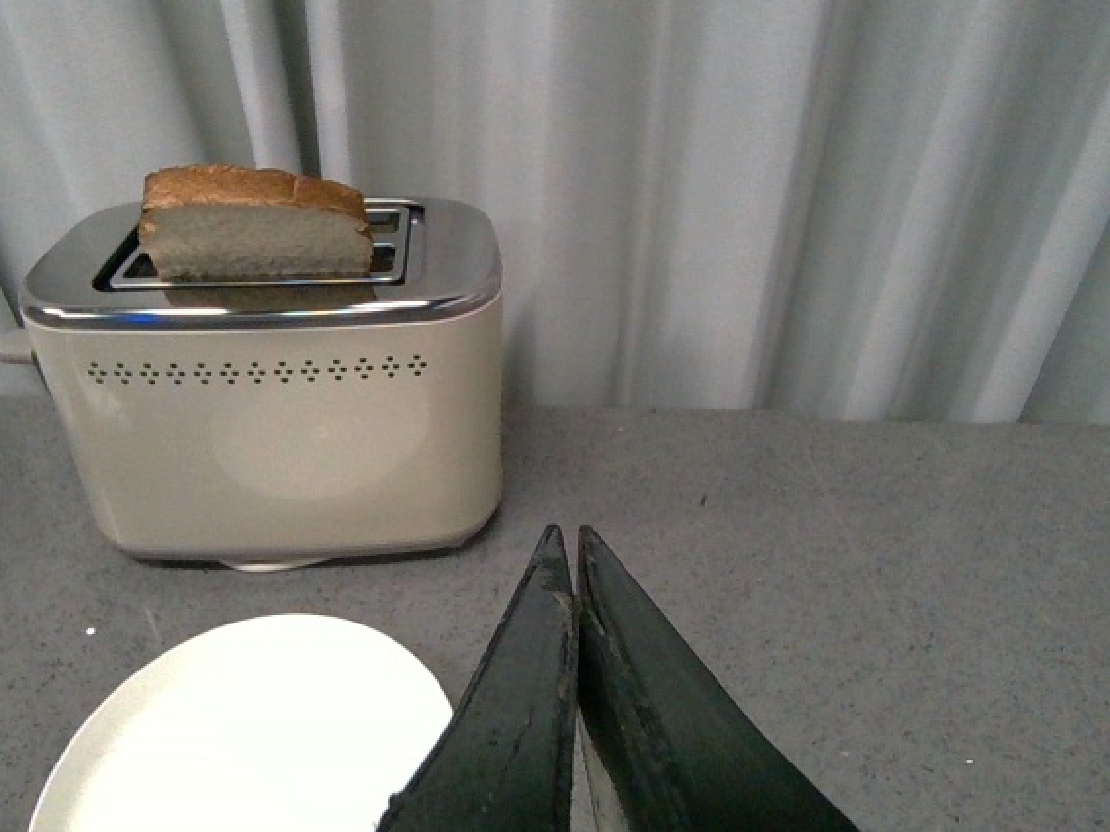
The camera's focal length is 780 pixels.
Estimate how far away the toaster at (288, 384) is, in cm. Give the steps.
Real span ≈ 23.8 cm
Endpoints: (48, 390), (503, 379)
Span in the image = √((503 − 48)² + (390 − 379)²) = 455 px
Distance from the camera = focal length × real span / span in the image = 780 × 23.8 / 455 = 40.8 cm
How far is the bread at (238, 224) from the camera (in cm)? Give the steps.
Real span ≈ 9.9 cm
Endpoints: (139, 224), (369, 224)
Span in the image = 369 − 139 = 230 px
Distance from the camera = focal length × real span / span in the image = 780 × 9.9 / 230 = 33.6 cm
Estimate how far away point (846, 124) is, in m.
0.54
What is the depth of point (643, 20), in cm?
51.8
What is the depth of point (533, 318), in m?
0.60
